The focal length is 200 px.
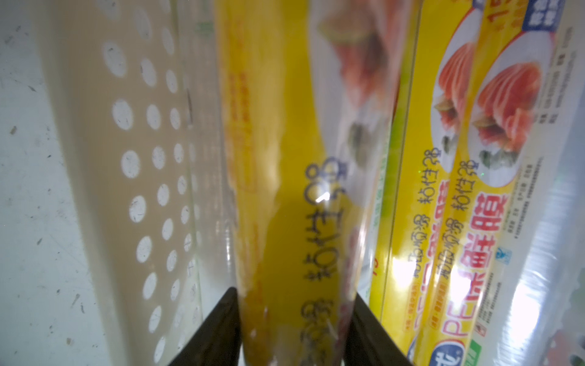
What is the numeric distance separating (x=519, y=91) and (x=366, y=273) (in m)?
0.116

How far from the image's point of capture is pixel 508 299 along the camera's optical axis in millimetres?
132

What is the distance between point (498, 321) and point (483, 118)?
0.128m

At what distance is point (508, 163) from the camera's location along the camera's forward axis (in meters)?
0.106

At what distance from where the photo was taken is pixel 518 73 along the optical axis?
9.7 cm

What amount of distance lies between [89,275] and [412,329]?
0.226 meters

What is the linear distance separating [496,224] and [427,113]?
0.245 ft

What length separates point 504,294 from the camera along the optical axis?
5.17 inches

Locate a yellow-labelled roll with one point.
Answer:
(285, 190)

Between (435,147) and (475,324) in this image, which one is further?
(475,324)

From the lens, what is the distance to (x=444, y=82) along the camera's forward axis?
0.094 meters

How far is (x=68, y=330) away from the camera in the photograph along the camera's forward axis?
15.9 centimetres

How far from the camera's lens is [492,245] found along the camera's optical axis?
0.386ft

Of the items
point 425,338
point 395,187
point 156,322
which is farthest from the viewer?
point 425,338

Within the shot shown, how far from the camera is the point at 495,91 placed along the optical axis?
0.100 meters

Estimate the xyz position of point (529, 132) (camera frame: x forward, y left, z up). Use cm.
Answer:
(10.5, -12.3, 2.4)

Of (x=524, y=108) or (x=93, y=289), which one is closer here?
(x=524, y=108)

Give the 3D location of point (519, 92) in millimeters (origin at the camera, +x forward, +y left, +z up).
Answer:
(98, -110, 40)
